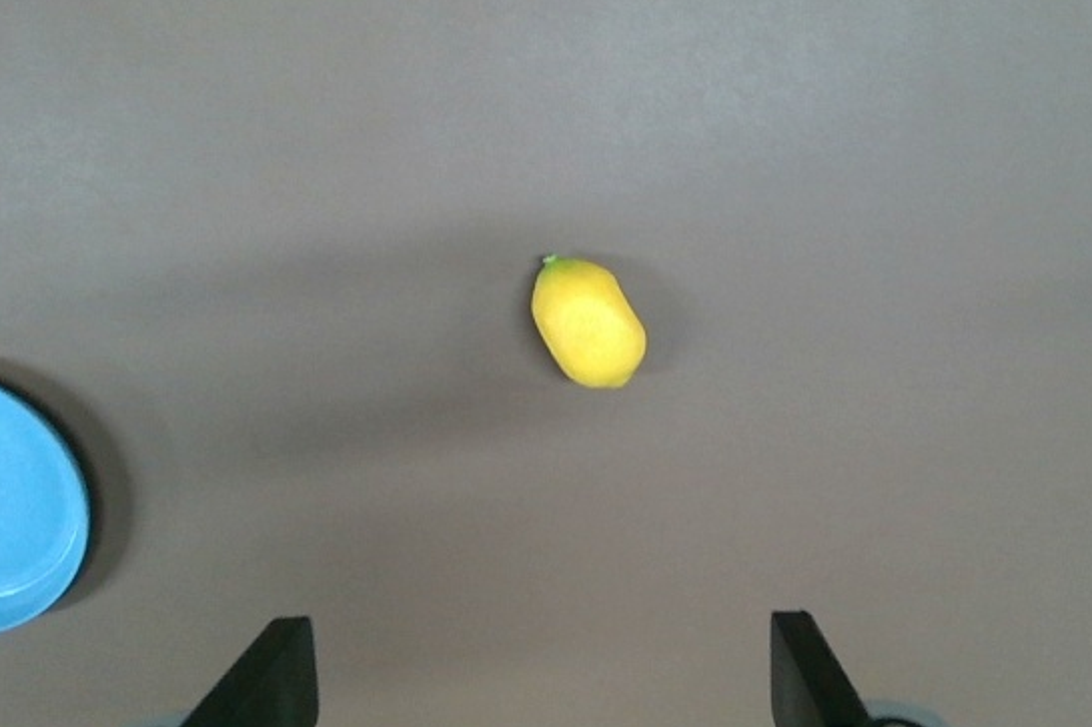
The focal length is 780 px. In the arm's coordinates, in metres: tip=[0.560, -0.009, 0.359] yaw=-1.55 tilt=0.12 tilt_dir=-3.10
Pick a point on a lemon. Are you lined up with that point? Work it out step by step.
Lemon: pixel (588, 327)
Going straight down, the gripper lands at: (571, 320)
Offset right in the image ≈ 0.010 m
Offset up in the image ≈ -0.004 m
Image right, in the arm's axes = (cos(yaw), sin(yaw)) = (cos(-1.55), sin(-1.55)) = (0.021, -1.000)
Image up, in the arm's axes = (-sin(yaw), cos(yaw)) = (1.000, 0.021)
Move = offset right · image right + offset up · image up = 0.010 · (0.021, -1.000) + (-0.004) · (1.000, 0.021) = (-0.004, -0.010) m
Target = tip + move = (0.560, -0.009) + (-0.004, -0.010) = (0.556, -0.019) m
Distance to move = √((-0.004)² + (-0.010)²) = 0.011 m
Lined up (within 0.02 m)? 0.011 < 0.02, so yes
